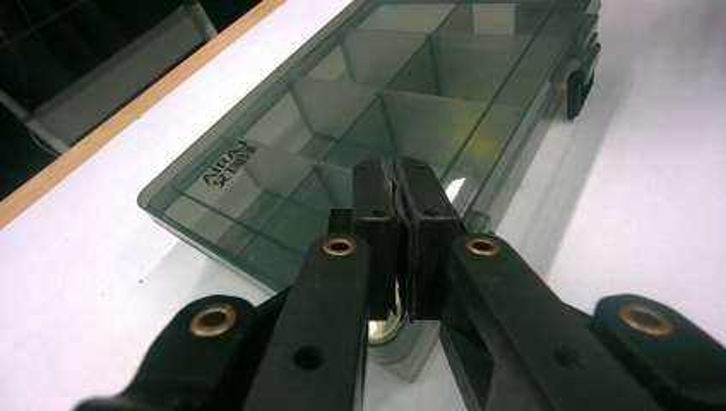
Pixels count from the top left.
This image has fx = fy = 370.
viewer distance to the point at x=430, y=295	0.09 m
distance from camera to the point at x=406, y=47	0.20 m
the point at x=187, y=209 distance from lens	0.15 m
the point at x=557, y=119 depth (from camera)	0.18 m
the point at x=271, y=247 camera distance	0.13 m
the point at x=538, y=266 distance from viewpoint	0.14 m
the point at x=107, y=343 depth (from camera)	0.18 m
